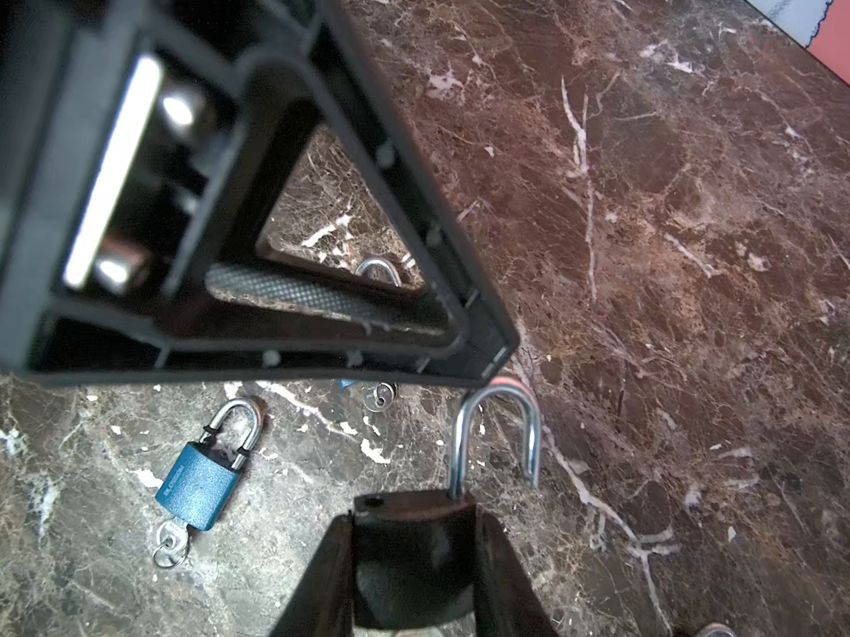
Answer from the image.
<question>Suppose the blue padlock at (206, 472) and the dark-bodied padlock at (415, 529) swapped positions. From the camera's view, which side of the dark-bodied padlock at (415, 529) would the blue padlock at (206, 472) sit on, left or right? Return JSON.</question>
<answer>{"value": "right"}</answer>
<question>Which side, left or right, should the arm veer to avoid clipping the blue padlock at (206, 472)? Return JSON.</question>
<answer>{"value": "right"}</answer>
